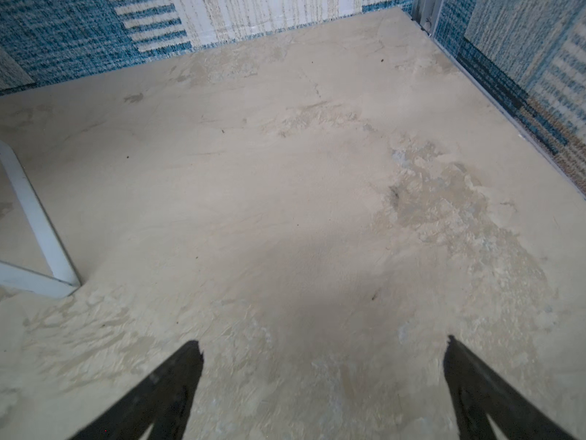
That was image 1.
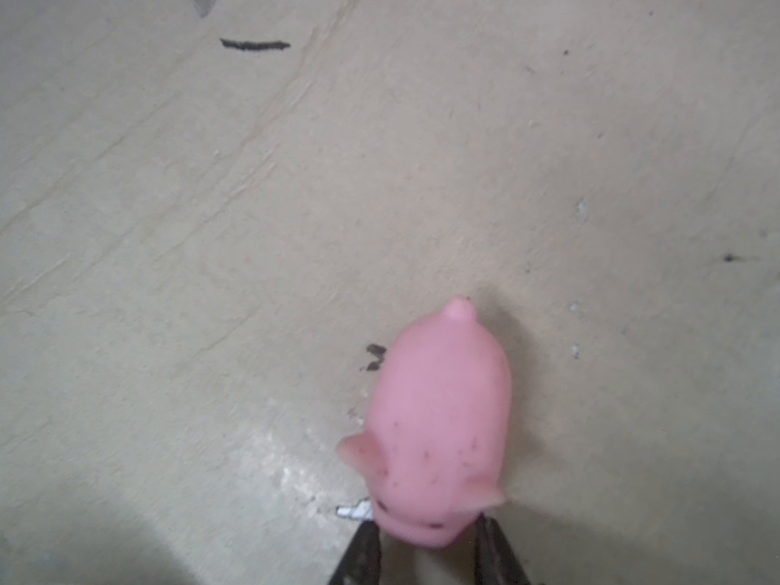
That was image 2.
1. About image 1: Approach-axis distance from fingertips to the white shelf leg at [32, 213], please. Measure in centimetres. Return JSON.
{"result_cm": 13.5}
